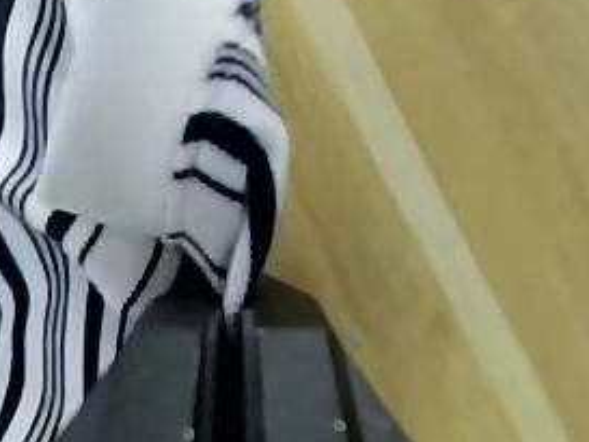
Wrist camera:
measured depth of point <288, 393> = 6.6 centimetres
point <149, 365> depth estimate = 6.7 centimetres
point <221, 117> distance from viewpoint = 7.3 centimetres
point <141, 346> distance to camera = 6.8 centimetres
